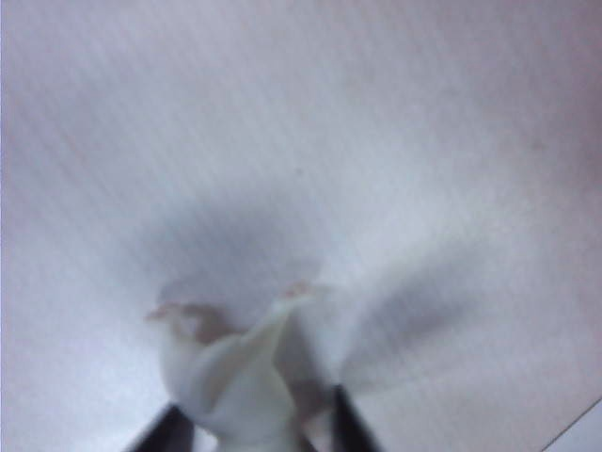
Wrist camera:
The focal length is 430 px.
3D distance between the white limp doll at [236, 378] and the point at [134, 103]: 0.059 m
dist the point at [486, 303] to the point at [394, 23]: 0.064 m
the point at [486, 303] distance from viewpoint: 0.099 m
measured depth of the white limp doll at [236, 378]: 0.090 m
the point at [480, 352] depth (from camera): 0.104 m
